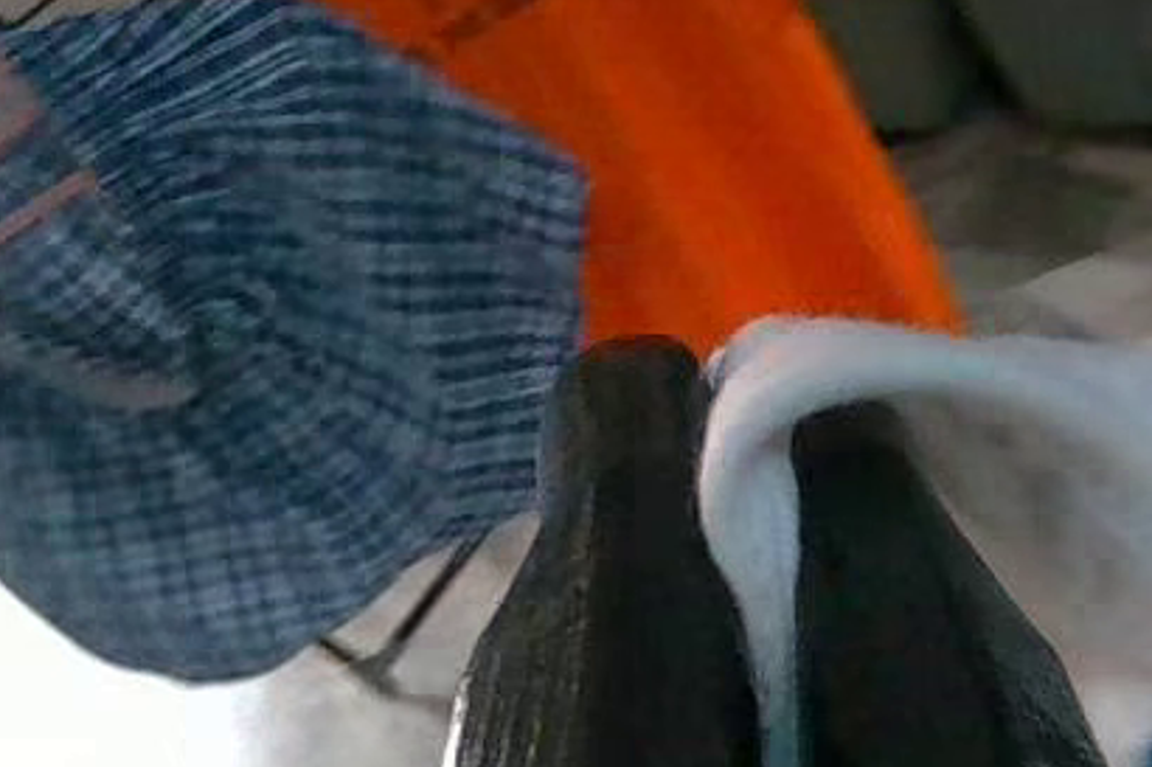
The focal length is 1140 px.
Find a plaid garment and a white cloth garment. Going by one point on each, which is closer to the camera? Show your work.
Plaid garment: at (251, 377), depth ≈ 68.9 cm
White cloth garment: at (1144, 490), depth ≈ 7.8 cm
Comparison: 7.8 < 68.9
Closer to the camera: white cloth garment
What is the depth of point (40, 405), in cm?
69.3
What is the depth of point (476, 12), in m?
0.784
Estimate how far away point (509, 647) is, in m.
0.064
